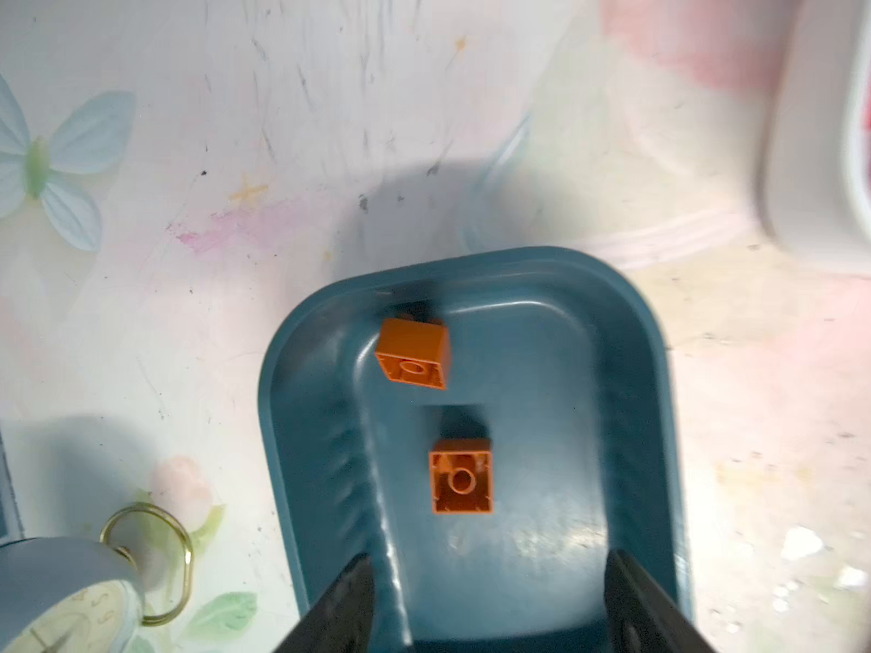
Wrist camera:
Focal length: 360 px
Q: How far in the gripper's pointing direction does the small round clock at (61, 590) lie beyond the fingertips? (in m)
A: 0.055m.
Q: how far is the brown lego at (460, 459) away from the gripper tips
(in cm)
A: 10.2cm.
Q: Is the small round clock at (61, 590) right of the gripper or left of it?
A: Left.
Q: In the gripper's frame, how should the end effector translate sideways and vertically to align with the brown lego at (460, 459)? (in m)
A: Left by 0.013m, then down by 0.046m.
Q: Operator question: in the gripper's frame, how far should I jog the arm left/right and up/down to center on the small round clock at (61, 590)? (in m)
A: Left by 0.212m, then down by 0.091m.
